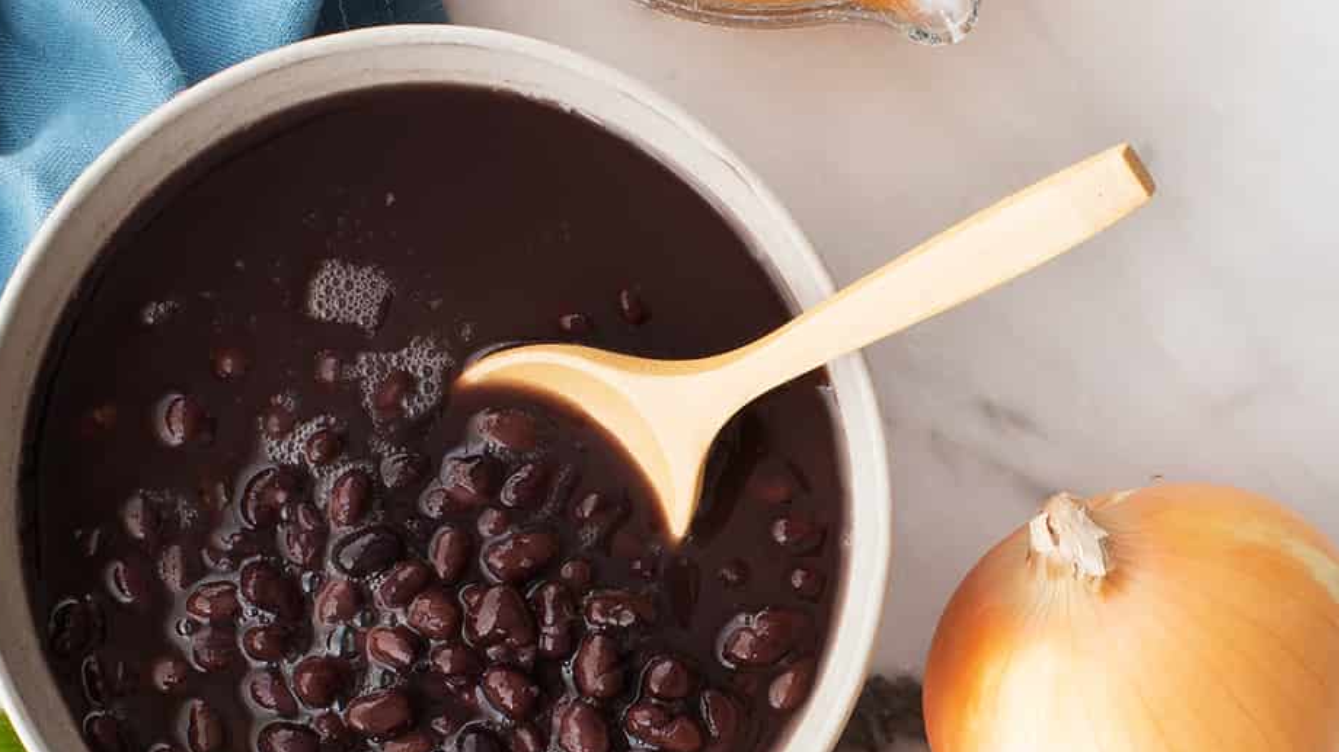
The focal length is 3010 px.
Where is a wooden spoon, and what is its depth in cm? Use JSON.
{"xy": [821, 333], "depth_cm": 55.5}
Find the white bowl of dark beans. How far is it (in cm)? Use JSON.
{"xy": [396, 524], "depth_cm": 57.6}
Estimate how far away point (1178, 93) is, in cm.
65.6
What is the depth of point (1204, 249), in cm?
65.7
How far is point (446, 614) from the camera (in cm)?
57.0
